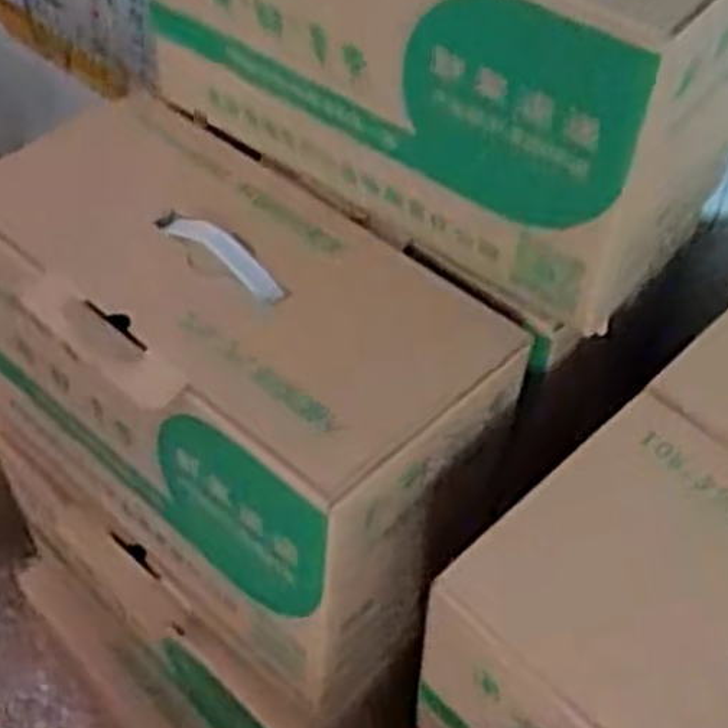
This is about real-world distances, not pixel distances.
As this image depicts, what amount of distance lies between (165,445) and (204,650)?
0.211 meters

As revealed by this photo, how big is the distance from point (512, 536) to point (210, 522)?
20.4cm

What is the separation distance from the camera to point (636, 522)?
63.5cm

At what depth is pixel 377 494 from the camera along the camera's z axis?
25.42 inches

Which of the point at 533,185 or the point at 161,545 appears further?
the point at 161,545

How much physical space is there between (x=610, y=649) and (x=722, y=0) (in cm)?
32.6

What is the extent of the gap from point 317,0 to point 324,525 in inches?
11.90

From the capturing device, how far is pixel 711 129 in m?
0.683

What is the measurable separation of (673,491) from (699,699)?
11.1 cm

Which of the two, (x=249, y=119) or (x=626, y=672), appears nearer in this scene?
(x=626, y=672)

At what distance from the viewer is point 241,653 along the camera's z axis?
814 mm

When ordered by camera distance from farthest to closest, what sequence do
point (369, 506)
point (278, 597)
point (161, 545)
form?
point (161, 545), point (278, 597), point (369, 506)

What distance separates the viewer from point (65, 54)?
1.397 m

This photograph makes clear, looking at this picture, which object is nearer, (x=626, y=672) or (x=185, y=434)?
(x=626, y=672)

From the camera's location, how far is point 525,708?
62.0cm

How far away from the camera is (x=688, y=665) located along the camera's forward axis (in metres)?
0.598

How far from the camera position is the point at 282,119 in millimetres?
760

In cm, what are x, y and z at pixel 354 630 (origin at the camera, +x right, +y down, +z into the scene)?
(-0.7, 17.4, 76.2)

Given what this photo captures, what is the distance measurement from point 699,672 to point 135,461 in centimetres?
36.4

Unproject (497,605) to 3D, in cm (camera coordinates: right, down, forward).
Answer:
(6.8, 12.5, 61.2)

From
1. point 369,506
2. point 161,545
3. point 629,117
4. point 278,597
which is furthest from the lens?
point 161,545

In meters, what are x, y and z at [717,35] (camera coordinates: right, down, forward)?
(0.178, -0.166, 0.593)

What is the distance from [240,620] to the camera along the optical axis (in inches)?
31.18
